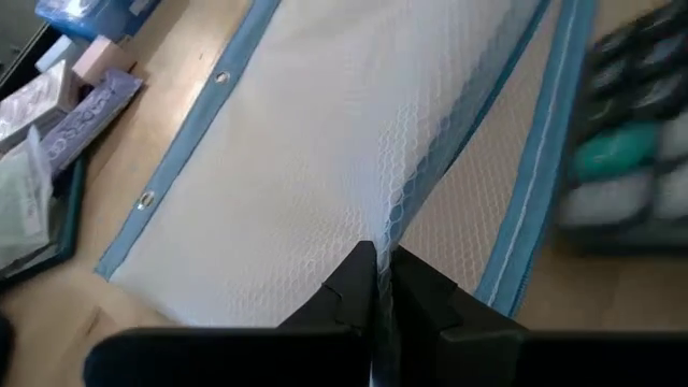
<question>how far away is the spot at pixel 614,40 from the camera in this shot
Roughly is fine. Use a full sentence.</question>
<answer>Looking through the camera, the spot at pixel 614,40 is about 17 centimetres away.</answer>
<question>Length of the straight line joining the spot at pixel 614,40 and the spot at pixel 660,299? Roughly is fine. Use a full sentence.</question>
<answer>Measured in 3D, the distance from the spot at pixel 614,40 to the spot at pixel 660,299 is 12 centimetres.</answer>
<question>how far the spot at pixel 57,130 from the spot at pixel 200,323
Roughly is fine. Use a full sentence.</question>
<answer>The spot at pixel 57,130 and the spot at pixel 200,323 sit about 25 centimetres from each other.</answer>
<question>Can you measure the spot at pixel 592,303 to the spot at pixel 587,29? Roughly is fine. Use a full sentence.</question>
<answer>The real-world distance between the spot at pixel 592,303 and the spot at pixel 587,29 is approximately 14 centimetres.</answer>
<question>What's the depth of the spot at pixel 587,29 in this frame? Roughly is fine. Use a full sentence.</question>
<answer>The scene depth at the spot at pixel 587,29 is 18 centimetres.</answer>
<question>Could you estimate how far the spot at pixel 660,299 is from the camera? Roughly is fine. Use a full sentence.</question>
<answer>The photo places the spot at pixel 660,299 at a depth of 13 centimetres.</answer>
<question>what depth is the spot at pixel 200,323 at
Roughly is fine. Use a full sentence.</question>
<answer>The spot at pixel 200,323 lies at roughly 19 centimetres from the camera.</answer>
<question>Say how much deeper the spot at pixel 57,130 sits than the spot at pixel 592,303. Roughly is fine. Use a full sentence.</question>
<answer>The additional distance from the camera to the spot at pixel 57,130, beyond the spot at pixel 592,303, is 17 centimetres.</answer>
